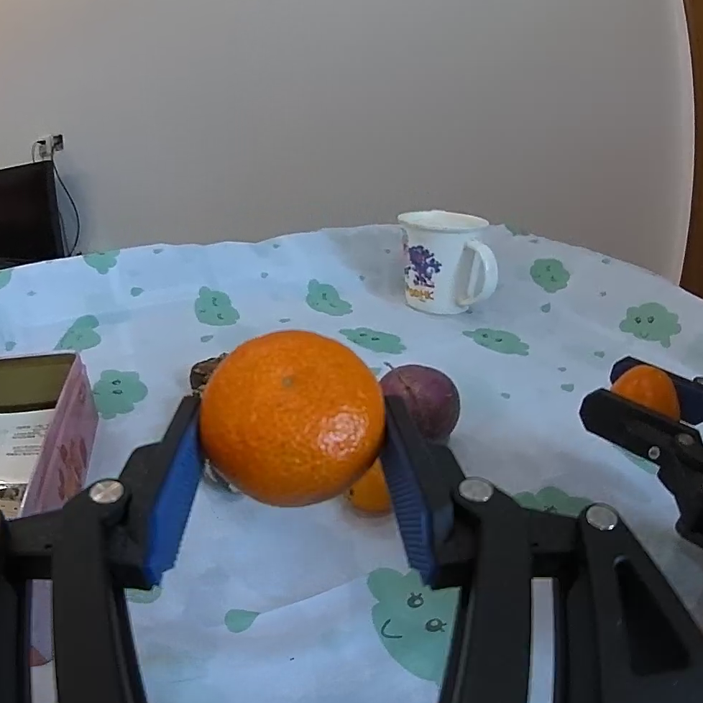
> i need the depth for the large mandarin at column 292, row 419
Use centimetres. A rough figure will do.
9 centimetres
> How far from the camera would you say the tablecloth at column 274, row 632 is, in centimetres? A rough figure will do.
13 centimetres
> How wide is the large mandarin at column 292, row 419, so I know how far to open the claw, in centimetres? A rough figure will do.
4 centimetres
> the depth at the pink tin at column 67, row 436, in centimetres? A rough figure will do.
20 centimetres
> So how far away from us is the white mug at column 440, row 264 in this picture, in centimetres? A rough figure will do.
42 centimetres
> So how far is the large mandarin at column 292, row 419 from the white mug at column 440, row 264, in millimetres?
363 millimetres
